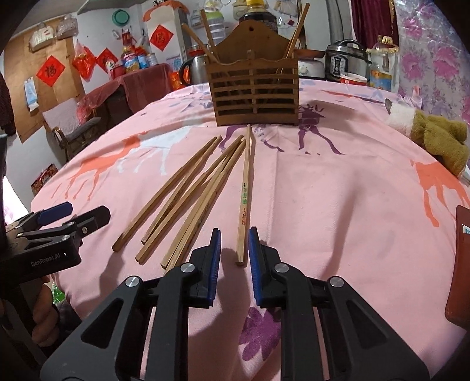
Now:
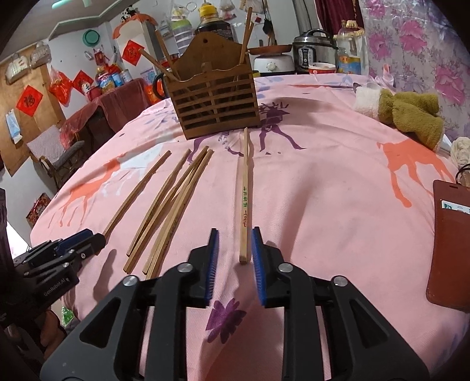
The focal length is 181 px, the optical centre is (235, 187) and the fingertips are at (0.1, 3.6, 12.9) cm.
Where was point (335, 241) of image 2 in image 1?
[376, 249]
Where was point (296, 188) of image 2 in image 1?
[345, 192]
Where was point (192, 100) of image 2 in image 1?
[230, 86]
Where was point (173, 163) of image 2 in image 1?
[201, 148]
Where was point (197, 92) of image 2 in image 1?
[237, 78]
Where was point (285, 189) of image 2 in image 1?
[332, 191]
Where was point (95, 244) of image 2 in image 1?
[100, 218]
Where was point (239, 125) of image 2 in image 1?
[276, 120]
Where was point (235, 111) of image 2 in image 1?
[274, 104]
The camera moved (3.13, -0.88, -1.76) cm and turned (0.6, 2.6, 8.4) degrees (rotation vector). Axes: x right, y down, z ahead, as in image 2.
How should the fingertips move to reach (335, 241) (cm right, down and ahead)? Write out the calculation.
Same point in image 1: (376, 249)
Lens distortion: too large to triangulate
Depth by eye ≈ 12.5 cm
Right of the camera ≈ 8.1 cm
Down from the camera ≈ 4.3 cm
Offset = (right, down, depth) - fingertips = (8.1, 4.3, 12.5) - (0.1, 3.6, 12.9) = (8.0, 0.7, -0.4) cm
Would the fingertips close on that exact spot? no
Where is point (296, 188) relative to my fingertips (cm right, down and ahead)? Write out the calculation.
Same point in image 1: (345, 192)
Lens distortion: too large to triangulate
Depth by eye ≈ 17.2 cm
Right of the camera ≈ 6.1 cm
Down from the camera ≈ 0.1 cm
Offset = (right, down, depth) - fingertips = (6.1, 0.1, 17.2) - (0.1, 3.6, 12.9) = (6.0, -3.5, 4.3) cm
Would the fingertips close on that exact spot? no
